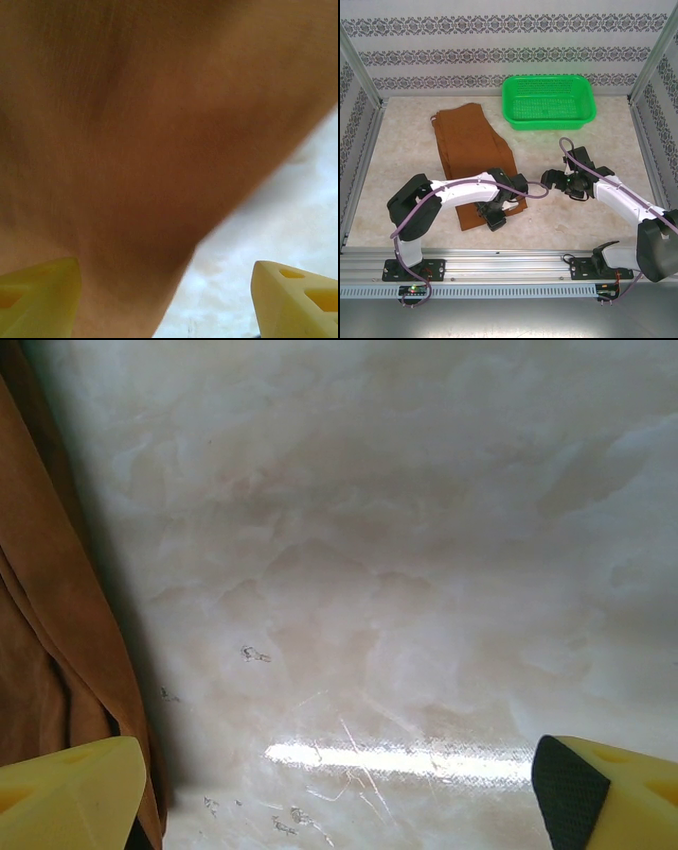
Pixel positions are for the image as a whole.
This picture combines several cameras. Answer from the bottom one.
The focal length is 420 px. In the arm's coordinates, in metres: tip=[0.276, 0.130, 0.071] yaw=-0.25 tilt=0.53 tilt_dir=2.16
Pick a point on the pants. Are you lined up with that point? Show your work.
Pants: pixel (43, 617)
Spot straight below the gripper: (409, 680)
Error right in the image ≈ -0.154 m
Error up in the image ≈ 0.018 m
Image right, in the arm's axes = (cos(yaw), sin(yaw)) = (cos(-0.25), sin(-0.25)) = (0.969, -0.247)
Image up, in the arm's axes = (-sin(yaw), cos(yaw)) = (0.247, 0.969)
Move = error right * image right + error up * image up = -0.154 * (0.969, -0.247) + 0.018 * (0.247, 0.969) = (-0.145, 0.055) m
Target = tip + move = (0.276, 0.130) + (-0.145, 0.055) = (0.131, 0.185) m
Length of the move = sqrt((-0.145)^2 + 0.055^2) = 0.155 m
Lined up (within 0.02 m)? 0.155 >= 0.02, so no
